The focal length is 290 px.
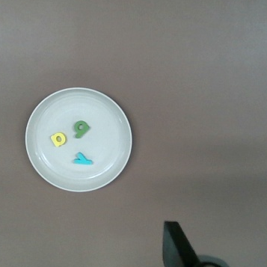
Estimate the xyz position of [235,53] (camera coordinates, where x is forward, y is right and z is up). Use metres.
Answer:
(0.546, 0.185, 0.147)

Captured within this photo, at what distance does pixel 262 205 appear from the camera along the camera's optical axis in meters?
0.61

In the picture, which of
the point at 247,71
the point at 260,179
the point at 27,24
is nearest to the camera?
the point at 27,24

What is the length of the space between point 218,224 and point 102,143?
289 mm

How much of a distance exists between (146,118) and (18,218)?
0.33m

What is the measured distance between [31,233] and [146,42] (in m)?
0.45

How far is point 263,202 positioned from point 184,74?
29.9cm

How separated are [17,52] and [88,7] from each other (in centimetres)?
15.6

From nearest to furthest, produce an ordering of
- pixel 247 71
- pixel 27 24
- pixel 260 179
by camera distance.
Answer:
pixel 27 24
pixel 247 71
pixel 260 179

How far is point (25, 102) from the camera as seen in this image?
53.4 cm

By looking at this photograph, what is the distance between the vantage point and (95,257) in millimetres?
608

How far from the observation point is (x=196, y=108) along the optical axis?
0.56 metres

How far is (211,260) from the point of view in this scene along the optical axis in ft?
2.05

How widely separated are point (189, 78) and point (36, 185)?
364 mm

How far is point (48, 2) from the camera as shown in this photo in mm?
501

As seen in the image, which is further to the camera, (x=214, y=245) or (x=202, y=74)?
(x=214, y=245)

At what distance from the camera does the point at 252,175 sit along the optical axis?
1.951ft

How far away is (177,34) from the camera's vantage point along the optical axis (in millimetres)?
531

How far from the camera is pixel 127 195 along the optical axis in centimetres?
58.5

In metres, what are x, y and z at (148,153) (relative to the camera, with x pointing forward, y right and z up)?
(0.571, 0.027, -0.037)

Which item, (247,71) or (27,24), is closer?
(27,24)

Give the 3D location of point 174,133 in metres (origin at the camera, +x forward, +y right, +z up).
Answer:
(0.567, 0.077, 0.000)

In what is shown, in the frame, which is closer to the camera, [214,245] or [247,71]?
[247,71]
